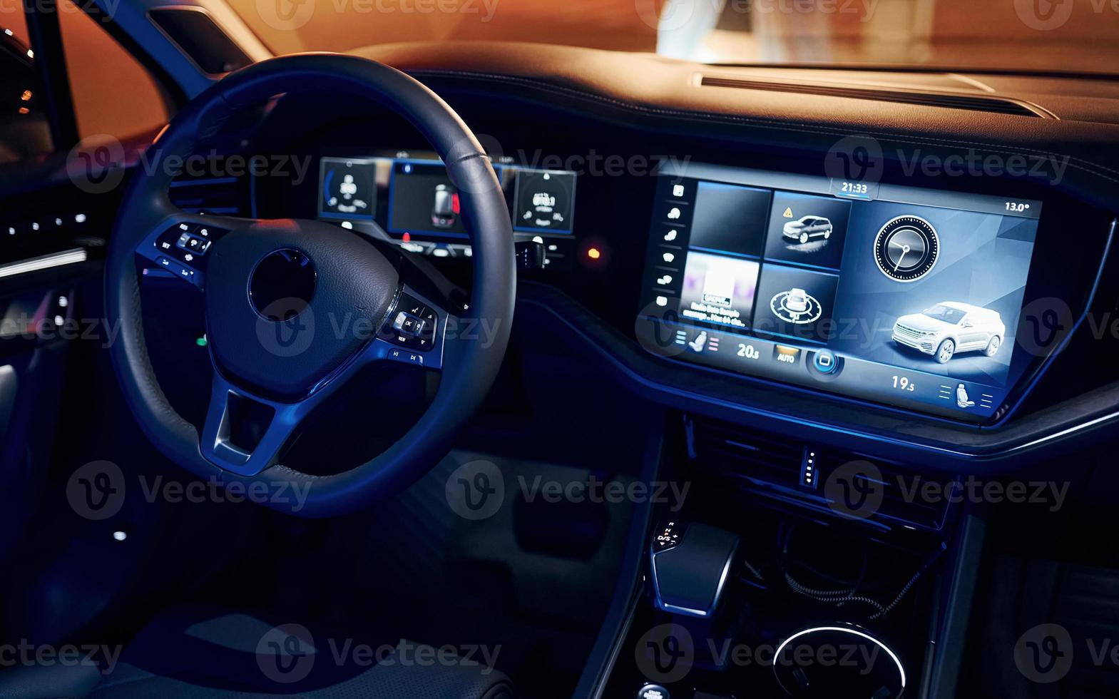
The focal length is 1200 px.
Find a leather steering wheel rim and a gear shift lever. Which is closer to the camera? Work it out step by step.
Leather steering wheel rim: pixel (458, 356), depth ≈ 94.4 cm
Gear shift lever: pixel (690, 567), depth ≈ 112.2 cm
Depths: 94.4 < 112.2
Closer: leather steering wheel rim
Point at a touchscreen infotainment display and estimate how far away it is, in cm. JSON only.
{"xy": [839, 284], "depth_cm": 106.5}
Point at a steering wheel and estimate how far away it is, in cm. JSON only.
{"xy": [307, 299], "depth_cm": 98.0}
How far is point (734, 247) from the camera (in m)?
1.09
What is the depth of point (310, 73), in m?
0.97
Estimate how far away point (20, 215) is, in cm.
113.2
